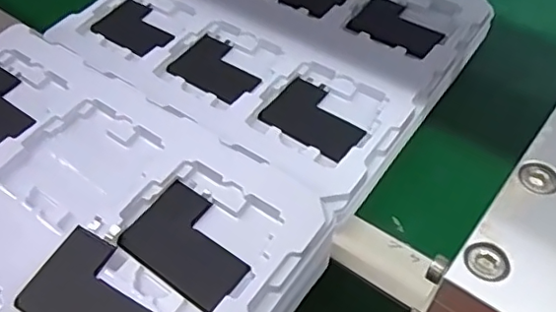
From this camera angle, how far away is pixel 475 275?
0.137 metres

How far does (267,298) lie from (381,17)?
31.5 centimetres

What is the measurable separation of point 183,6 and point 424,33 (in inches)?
8.85

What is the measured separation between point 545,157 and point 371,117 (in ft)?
0.989

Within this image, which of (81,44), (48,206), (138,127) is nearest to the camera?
(48,206)

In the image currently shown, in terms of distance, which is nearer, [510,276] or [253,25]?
[510,276]

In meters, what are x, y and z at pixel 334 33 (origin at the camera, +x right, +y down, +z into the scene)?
(0.050, -0.111, 0.521)

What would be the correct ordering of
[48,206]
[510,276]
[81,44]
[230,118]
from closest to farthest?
[510,276] → [48,206] → [230,118] → [81,44]

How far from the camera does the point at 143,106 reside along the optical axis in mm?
412

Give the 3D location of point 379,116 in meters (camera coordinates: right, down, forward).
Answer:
(0.078, -0.031, 0.456)

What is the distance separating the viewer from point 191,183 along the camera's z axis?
0.377m

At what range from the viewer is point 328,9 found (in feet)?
1.757

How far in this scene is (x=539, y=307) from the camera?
133mm

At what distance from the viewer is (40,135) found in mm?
397

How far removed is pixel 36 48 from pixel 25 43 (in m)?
0.013

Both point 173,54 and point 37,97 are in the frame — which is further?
point 173,54

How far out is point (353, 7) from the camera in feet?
1.774

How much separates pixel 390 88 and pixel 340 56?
0.179 ft

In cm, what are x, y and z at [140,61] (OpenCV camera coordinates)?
(-12.0, -8.3, 48.6)

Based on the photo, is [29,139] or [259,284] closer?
[259,284]

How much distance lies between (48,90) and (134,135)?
0.287 feet

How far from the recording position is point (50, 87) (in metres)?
0.426

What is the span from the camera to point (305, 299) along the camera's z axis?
393 mm
